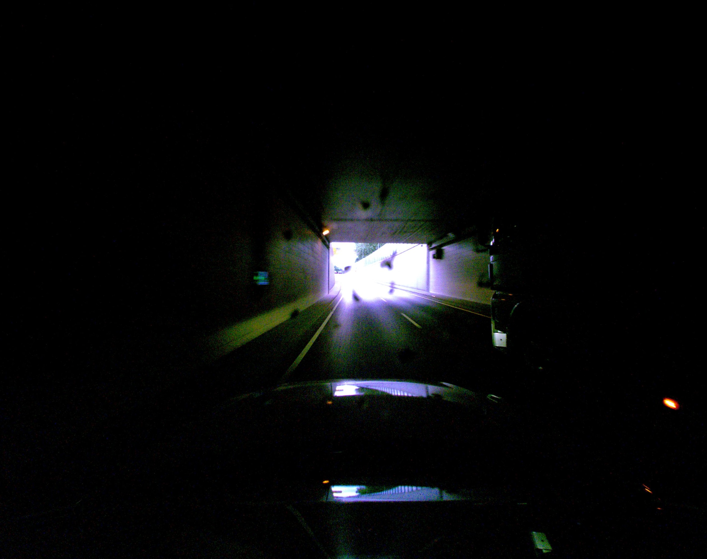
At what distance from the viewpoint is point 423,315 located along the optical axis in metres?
10.7

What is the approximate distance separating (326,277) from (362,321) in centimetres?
1202

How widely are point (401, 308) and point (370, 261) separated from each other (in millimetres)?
59434

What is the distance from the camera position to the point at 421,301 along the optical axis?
661 inches

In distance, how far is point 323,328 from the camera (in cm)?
827

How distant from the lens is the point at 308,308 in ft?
41.0

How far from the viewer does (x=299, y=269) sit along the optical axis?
1088 cm

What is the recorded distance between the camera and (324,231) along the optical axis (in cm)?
1782

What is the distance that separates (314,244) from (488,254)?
11.0 meters

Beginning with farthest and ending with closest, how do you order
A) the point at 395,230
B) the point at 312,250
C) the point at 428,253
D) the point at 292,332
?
1. the point at 428,253
2. the point at 395,230
3. the point at 312,250
4. the point at 292,332

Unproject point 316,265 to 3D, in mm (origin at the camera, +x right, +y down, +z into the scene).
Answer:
(-2457, -746, 15622)

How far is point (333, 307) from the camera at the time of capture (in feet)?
46.2

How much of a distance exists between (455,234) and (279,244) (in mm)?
13223

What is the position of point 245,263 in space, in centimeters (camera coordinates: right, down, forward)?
(-238, -29, 556)

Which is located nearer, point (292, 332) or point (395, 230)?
point (292, 332)

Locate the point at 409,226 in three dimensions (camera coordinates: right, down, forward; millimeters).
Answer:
(3118, -3107, 16166)

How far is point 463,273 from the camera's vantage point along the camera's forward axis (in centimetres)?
1616

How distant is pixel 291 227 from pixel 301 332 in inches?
154

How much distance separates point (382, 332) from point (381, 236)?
1345cm

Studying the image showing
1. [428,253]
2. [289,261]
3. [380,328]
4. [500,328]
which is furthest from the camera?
[428,253]

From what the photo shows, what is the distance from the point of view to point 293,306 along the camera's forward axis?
982cm

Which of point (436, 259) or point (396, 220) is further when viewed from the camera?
point (436, 259)

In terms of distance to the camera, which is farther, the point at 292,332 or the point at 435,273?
the point at 435,273
